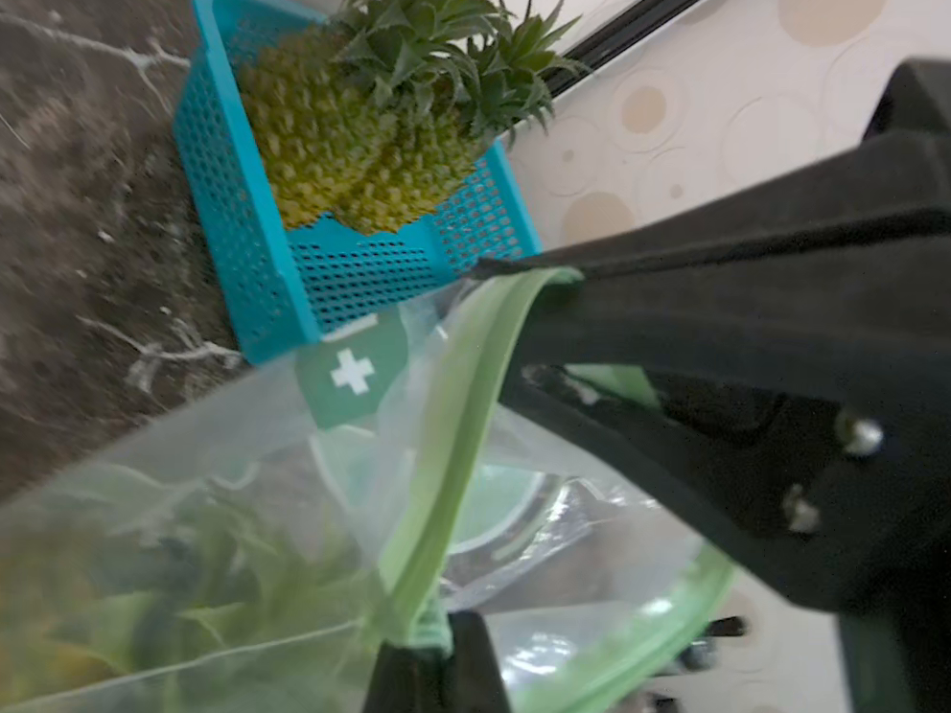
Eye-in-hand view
(1) Scanning the gripper left-to-right across the camera view, does it line up with the pineapple at pixel x=328, y=82 before or after crossing where it is now?
Solution: Before
(2) For someone standing behind the camera and looking the same way, is the pineapple at pixel x=328, y=82 to their left or right?
Solution: Left
